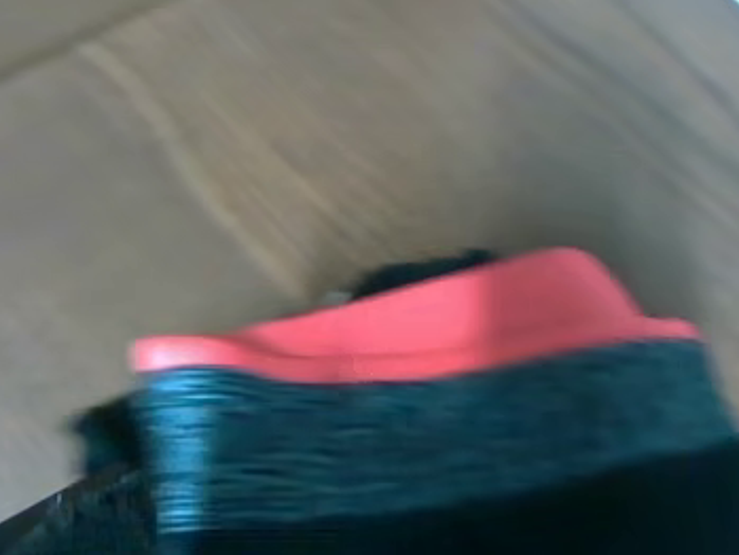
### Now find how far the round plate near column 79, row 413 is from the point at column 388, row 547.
This photo doesn't show any round plate.

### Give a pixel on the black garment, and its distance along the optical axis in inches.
column 456, row 511, 9.0 in

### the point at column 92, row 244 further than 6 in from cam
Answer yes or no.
Yes

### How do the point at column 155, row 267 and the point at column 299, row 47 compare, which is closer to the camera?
The point at column 155, row 267, I think.

